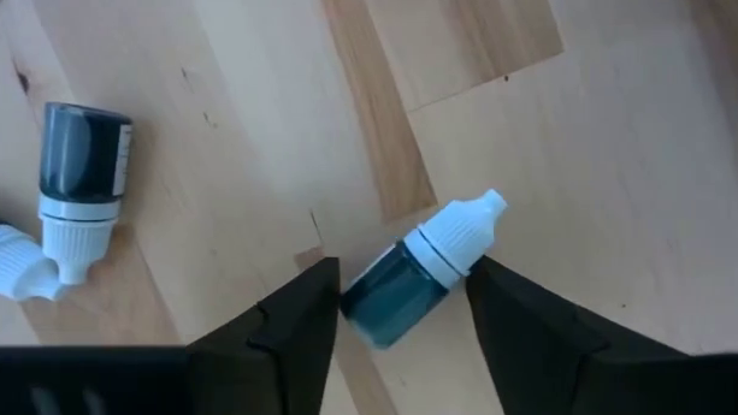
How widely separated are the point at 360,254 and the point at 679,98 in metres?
0.087

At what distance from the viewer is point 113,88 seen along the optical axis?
0.105 metres

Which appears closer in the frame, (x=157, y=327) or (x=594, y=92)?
(x=594, y=92)

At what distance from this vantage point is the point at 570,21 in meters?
0.091

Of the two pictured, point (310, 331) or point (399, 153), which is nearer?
point (310, 331)

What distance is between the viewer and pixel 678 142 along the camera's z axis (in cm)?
9.3

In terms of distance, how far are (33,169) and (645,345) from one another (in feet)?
0.500

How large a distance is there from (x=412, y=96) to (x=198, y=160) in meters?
0.060

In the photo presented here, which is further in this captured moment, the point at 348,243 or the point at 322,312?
the point at 348,243

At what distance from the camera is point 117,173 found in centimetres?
9.6

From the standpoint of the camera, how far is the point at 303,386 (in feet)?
0.239

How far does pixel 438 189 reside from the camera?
0.101m

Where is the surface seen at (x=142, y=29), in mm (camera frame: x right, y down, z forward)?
(-60, -47, 102)

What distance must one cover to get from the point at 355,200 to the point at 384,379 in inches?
2.06

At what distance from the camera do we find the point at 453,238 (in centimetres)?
8.8

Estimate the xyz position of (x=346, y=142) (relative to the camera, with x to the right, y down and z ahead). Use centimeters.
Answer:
(-0.6, -1.7, 10.1)

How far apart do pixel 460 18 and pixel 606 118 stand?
1.69 inches

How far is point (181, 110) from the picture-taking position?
0.105 meters

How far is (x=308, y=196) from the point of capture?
0.105 meters

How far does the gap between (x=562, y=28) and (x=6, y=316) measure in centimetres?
17.9

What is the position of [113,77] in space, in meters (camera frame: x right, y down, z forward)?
(-0.069, -0.035, 0.105)
